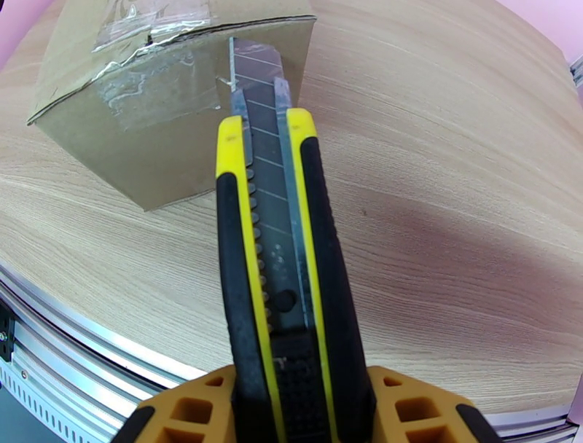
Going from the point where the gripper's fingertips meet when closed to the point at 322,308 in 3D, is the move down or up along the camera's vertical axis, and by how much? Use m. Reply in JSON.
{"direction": "up", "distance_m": 0.030}

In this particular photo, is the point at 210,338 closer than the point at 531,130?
Yes

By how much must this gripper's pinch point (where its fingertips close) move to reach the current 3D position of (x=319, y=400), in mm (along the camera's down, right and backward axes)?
(-7, 2, 24)

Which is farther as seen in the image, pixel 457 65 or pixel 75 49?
pixel 457 65

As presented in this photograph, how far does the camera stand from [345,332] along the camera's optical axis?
0.227ft

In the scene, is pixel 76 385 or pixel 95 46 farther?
pixel 76 385

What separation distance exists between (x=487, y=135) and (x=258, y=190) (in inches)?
12.44

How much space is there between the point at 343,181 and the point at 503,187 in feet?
0.599

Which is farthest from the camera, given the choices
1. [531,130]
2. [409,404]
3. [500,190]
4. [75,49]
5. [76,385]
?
[531,130]

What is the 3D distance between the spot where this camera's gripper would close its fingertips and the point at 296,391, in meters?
0.025

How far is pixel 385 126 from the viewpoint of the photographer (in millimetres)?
272

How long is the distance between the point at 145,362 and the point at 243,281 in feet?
0.708

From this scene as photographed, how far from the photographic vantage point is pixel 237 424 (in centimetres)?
6.8

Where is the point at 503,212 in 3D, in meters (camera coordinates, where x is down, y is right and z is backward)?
(-0.017, 0.212, -0.266)

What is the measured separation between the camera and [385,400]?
0.067m

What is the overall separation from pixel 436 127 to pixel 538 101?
0.765ft

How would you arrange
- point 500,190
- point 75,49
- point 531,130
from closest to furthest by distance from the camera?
point 75,49 < point 500,190 < point 531,130

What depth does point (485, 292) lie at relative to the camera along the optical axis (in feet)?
0.816

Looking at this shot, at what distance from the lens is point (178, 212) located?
0.796 ft

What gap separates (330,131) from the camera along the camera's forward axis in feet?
0.873

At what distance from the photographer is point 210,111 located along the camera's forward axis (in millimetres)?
140

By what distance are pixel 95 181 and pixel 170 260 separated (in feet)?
0.383

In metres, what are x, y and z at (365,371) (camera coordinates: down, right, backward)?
(0.036, 0.016, -0.070)

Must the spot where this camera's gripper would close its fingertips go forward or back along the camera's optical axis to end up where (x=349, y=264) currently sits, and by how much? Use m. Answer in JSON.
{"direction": "forward", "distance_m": 0.155}

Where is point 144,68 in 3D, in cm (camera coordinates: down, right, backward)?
(-6.4, -6.2, -9.6)

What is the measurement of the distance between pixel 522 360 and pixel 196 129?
369mm

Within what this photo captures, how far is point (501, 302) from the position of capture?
24.8 cm
